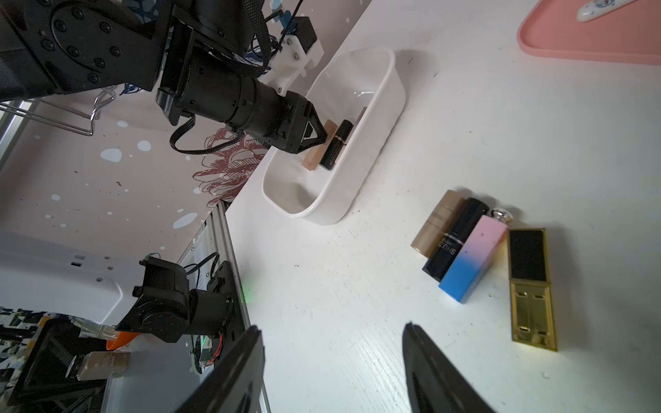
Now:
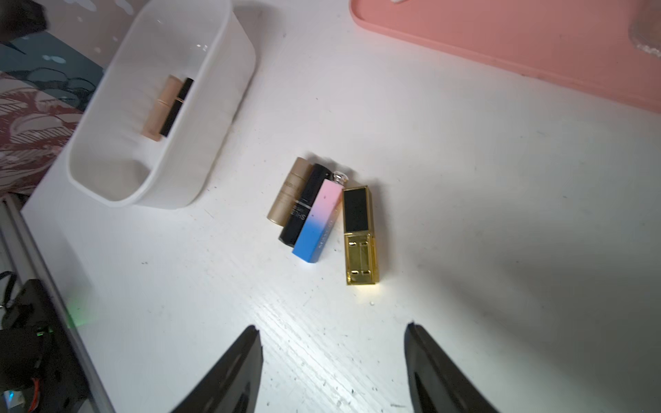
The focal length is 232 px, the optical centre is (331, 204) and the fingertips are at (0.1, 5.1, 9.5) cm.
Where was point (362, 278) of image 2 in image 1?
[534, 338]
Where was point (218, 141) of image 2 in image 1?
[366, 171]
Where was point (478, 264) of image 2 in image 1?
out of view
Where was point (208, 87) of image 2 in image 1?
[367, 126]
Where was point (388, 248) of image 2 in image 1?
[572, 310]
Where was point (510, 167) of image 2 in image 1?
out of view
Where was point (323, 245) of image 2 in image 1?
[475, 286]
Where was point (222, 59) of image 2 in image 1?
[381, 102]
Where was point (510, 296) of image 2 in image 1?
out of view
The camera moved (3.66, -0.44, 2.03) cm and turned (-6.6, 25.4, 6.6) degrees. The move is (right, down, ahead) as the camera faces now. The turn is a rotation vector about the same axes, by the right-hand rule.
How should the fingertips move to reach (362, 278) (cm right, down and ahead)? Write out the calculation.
In image 1: (534, 338)
Lens distortion: small
Without the rotation = (534, 338) rotated by (6.6, -25.4, -6.6) degrees = (400, 267)
Parallax in x = 400 − 362 = 38 px
Pixels from centre = 400 − 331 = 69 px
Depth = (focal length × move right − pixels from centre × move ahead) / parallax = (232 × 3.66 − 69 × 2.03) / 38 = (849.12 − 140.07) / 38 = 709.05 / 38 = 18.7 cm
Right of the camera ≈ 2.4 cm
Down from the camera ≈ 5.6 cm
Offset = (right, down, depth) − fingertips = (2.4, 5.6, 18.7) − (0.1, 5.1, 9.5) = (2.3, 0.5, 9.2) cm
Would the fingertips close on that exact spot? no
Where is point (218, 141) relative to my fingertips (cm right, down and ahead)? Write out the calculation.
In image 1: (366, 171)
Lens distortion: small
Without the rotation = (366, 171) rotated by (6.6, -25.4, -6.6) degrees = (254, 143)
Parallax in x = 254 − 218 = 36 px
Pixels from centre = 254 − 331 = -77 px
Depth = (focal length × move right − pixels from centre × move ahead) / parallax = (232 × 3.66 − (-77) × 2.03) / 36 = (849.12 − (-156.31)) / 36 = 1005.43 / 36 = 27.9 cm
Right of the camera ≈ -13.6 cm
Down from the camera ≈ -7.0 cm
Offset = (right, down, depth) − fingertips = (-13.6, -7.0, 27.9) − (0.1, 5.1, 9.5) = (-13.7, -12.1, 18.4) cm
Would the fingertips close on that exact spot? no
